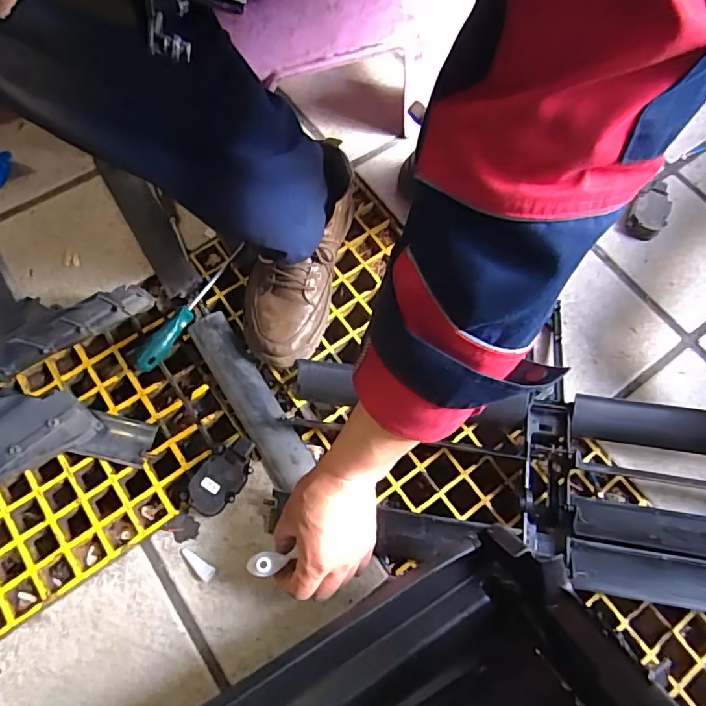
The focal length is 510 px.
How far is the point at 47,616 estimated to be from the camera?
1.793 ft

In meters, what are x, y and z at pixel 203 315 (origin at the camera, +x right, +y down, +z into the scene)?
(-0.203, -0.051, 0.691)

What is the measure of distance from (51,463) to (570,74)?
65.4 cm

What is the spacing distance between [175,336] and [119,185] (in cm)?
27.4

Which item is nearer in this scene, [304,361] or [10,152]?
[304,361]

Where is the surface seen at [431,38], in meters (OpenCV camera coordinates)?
(0.106, -0.423, 0.684)

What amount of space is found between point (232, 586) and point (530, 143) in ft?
1.745

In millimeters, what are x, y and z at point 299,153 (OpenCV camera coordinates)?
(-55, -203, 519)

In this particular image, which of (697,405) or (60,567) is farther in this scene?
(697,405)

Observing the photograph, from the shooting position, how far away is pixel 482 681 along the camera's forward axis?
1.634 feet

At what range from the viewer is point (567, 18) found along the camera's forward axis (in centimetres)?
21.8

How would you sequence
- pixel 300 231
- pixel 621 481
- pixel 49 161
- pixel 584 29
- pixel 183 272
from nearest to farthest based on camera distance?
pixel 584 29, pixel 300 231, pixel 621 481, pixel 183 272, pixel 49 161

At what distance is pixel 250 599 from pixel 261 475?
135mm

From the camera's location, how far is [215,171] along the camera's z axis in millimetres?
425

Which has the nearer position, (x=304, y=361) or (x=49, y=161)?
(x=304, y=361)

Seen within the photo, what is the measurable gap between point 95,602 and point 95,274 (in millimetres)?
417

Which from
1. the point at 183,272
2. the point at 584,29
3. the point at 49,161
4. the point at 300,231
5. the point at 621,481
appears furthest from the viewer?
the point at 49,161

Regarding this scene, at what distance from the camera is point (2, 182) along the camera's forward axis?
750 mm

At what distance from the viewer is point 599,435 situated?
0.637m

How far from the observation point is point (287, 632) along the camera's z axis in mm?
547

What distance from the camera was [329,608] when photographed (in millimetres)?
561

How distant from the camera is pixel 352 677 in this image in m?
0.490

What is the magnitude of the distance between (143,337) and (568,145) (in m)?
0.559
